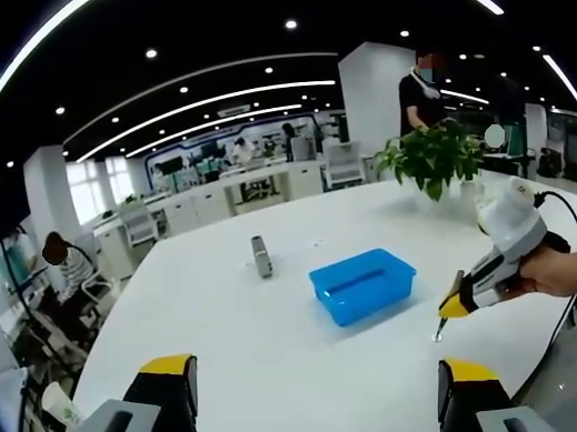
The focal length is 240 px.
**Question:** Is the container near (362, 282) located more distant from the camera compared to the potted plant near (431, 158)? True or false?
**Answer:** False

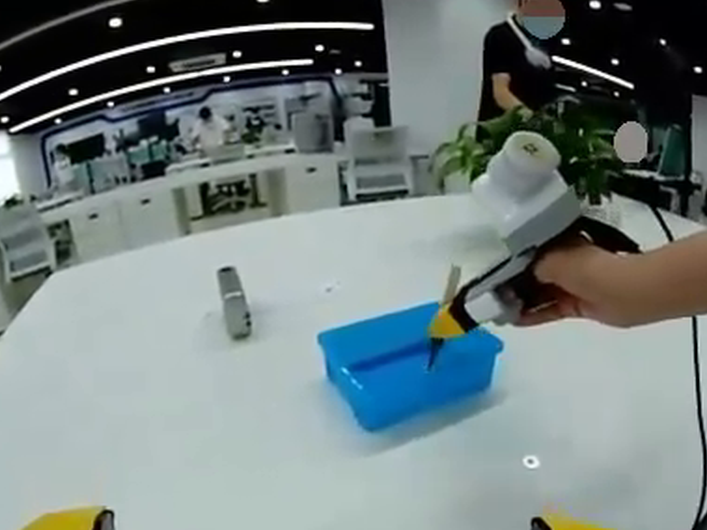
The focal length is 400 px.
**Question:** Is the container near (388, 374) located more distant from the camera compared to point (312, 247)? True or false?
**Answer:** False

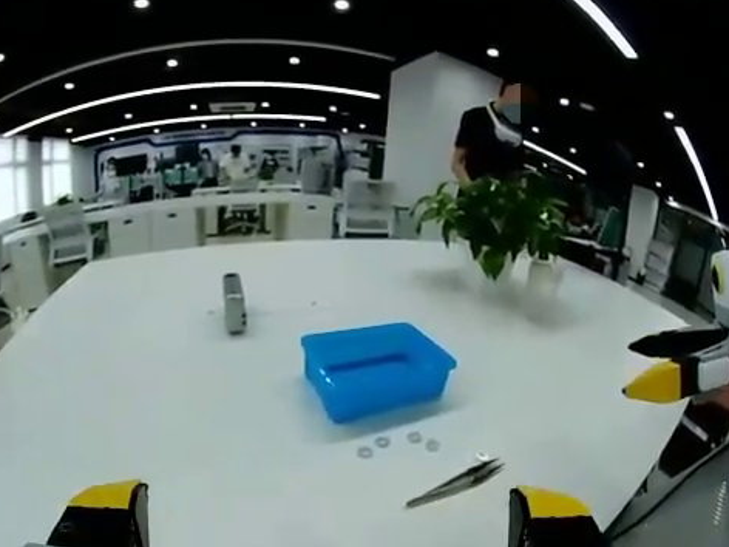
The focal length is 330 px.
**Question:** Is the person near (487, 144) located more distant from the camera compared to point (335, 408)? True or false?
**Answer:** True

